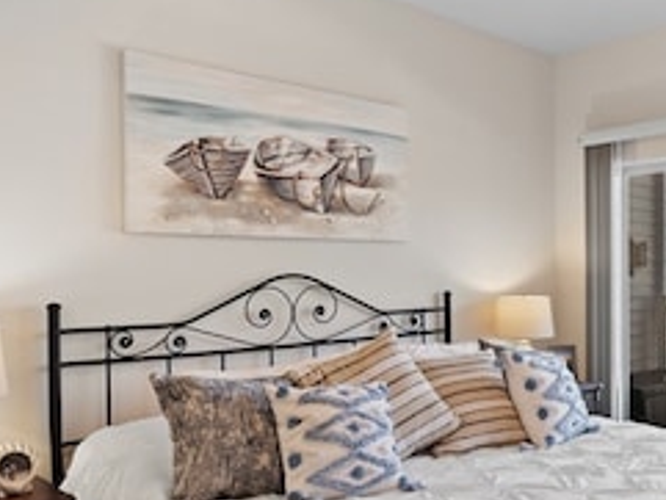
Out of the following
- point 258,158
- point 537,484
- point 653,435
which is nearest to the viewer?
point 537,484

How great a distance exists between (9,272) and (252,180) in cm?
97

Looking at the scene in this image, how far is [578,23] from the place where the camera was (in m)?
4.03

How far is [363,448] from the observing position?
2248 millimetres

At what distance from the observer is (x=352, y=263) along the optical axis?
3.64 m

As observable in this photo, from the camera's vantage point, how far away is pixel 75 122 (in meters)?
3.05

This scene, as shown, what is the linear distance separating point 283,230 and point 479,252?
1.26 m

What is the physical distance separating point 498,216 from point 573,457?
2032 millimetres

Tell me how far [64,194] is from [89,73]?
18.4 inches

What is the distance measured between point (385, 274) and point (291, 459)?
5.29 ft

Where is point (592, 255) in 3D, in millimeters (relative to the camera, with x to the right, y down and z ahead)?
(1611, 34, 4339)

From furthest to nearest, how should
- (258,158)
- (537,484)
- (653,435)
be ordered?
(258,158) > (653,435) > (537,484)

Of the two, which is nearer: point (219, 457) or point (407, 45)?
point (219, 457)

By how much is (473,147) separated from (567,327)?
130cm

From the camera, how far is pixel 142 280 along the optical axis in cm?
314

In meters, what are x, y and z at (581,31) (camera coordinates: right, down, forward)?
(1.46, -1.27, 4.16)

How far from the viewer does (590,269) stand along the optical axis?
171 inches

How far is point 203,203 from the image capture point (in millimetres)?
3244

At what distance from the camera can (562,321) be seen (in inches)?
177

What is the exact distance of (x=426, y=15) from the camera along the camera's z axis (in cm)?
400

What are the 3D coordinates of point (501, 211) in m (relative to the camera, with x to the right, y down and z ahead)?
(1.02, -0.22, 4.27)

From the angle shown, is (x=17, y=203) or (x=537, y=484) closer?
(x=537, y=484)

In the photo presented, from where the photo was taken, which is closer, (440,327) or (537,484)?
(537,484)
